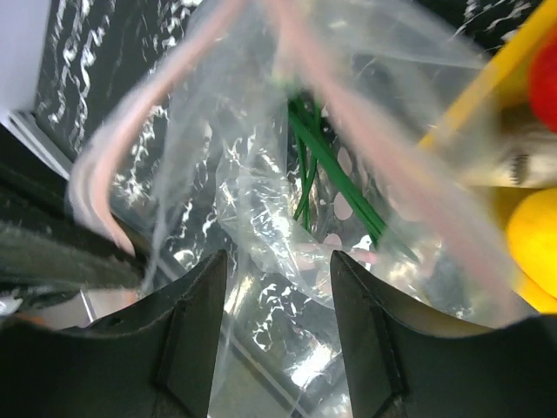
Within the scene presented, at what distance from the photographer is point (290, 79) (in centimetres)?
31.0

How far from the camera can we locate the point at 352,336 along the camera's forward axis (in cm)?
10.6

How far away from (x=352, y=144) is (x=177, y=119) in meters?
0.213

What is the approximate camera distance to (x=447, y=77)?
25.3 cm

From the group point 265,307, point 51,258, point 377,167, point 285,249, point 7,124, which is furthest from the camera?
point 7,124

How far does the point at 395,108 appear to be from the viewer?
27.2 cm

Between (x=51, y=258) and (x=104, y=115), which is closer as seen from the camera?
(x=51, y=258)

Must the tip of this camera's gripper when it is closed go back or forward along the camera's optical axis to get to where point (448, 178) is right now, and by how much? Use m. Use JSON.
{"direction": "forward", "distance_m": 0.083}

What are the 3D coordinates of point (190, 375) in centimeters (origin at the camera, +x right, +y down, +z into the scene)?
(-2.4, 4.3, 9.0)

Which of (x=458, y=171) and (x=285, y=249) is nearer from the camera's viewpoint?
(x=458, y=171)

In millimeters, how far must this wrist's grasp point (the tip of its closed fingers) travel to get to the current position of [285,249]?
206

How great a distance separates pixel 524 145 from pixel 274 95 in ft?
0.685

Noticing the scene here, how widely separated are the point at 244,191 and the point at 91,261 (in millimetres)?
280

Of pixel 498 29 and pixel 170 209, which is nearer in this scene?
pixel 498 29

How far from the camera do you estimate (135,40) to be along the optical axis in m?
0.405

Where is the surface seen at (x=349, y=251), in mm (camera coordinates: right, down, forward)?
(65, 37, 327)

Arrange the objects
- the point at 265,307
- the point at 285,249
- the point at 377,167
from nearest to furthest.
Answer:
the point at 377,167 → the point at 285,249 → the point at 265,307

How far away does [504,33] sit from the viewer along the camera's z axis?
23.5cm

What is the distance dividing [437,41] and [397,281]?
19.9 cm

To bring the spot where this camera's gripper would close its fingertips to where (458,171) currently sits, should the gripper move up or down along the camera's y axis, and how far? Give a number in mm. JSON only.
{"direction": "up", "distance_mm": 48}

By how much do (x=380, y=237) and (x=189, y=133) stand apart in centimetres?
24.3

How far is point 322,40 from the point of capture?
0.286 metres

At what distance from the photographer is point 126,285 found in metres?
0.102

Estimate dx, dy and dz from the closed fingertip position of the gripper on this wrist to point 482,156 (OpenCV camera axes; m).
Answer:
(0.132, -0.056, 0.070)

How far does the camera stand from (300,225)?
1.129ft

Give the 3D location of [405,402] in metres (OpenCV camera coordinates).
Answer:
(0.024, 0.038, 0.067)

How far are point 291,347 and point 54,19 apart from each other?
542 millimetres
